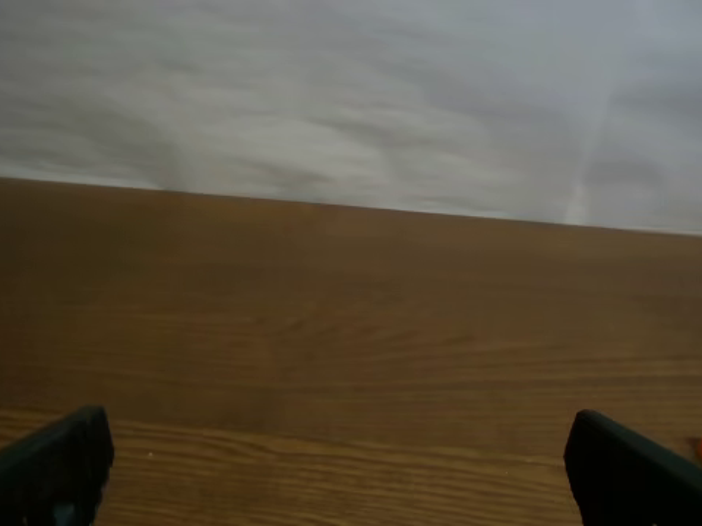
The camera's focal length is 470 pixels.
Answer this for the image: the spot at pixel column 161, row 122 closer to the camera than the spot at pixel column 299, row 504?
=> nope
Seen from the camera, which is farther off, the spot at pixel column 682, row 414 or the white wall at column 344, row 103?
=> the white wall at column 344, row 103
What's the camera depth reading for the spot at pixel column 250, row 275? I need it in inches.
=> 18.5 inches
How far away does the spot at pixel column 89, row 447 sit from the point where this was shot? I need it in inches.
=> 3.5 inches
